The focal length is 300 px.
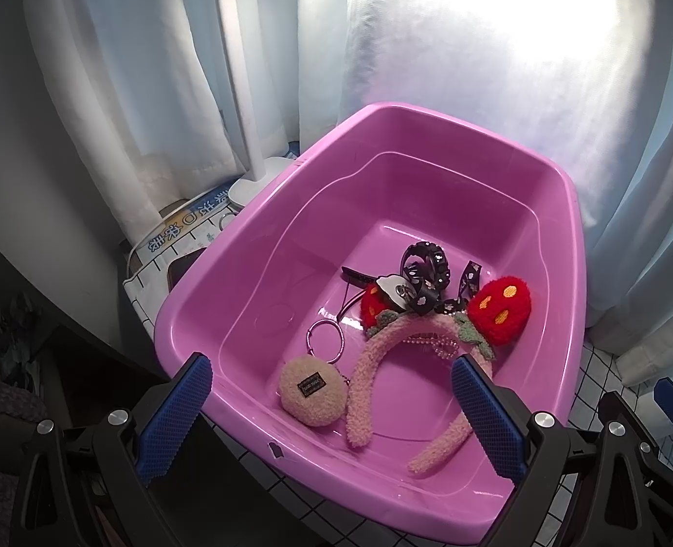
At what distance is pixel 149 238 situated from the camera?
0.432m

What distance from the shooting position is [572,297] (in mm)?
162

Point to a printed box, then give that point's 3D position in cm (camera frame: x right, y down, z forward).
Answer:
[186, 224], at (-25.2, -8.3, 45.6)

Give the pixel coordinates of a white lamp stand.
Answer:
(247, 92)

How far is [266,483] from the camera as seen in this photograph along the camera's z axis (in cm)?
25.0

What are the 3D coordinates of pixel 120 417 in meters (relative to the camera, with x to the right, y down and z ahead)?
(-0.060, 0.040, 0.060)

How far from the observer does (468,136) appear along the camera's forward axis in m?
0.286

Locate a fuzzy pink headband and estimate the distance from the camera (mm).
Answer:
(371,370), 305 mm

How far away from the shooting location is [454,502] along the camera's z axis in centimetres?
13.3

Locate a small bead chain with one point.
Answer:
(427, 341)

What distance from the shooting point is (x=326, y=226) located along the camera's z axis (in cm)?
30.9

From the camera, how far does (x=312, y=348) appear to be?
0.334 m

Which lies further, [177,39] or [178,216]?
[178,216]

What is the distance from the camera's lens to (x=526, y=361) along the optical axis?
193 millimetres

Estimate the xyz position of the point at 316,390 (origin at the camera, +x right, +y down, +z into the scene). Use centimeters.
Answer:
(-1.9, 11.1, 27.0)

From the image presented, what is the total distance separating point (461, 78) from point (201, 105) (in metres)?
0.345

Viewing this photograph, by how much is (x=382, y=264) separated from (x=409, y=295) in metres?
0.111

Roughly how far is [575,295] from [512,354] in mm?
87

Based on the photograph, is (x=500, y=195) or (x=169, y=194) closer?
(x=500, y=195)

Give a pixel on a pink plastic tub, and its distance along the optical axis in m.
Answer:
(400, 109), 0.301 m

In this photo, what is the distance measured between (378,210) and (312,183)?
178 mm

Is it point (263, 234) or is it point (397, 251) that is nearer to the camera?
point (263, 234)

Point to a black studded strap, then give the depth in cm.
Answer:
(429, 263), 35.1 cm
